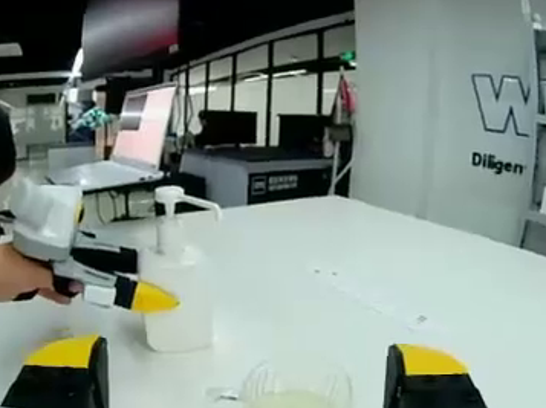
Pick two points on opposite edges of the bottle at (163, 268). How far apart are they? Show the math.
Real size ≈ 6.7 cm
Edges: (141, 267), (202, 271)
Size in pixels = √((202 − 141)² + (271 − 267)²) = 61 px
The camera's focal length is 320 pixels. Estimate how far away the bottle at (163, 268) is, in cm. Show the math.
Depth = focal length × real size ÷ size in pixels = 320 × 6.7 ÷ 61 = 35.1 cm
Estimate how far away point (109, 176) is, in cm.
80.2
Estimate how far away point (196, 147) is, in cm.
347.1
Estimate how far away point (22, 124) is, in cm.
431.9
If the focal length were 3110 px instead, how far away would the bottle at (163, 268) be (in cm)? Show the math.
Depth = focal length × real size ÷ size in pixels = 3110 × 6.7 ÷ 61 = 341.6 cm
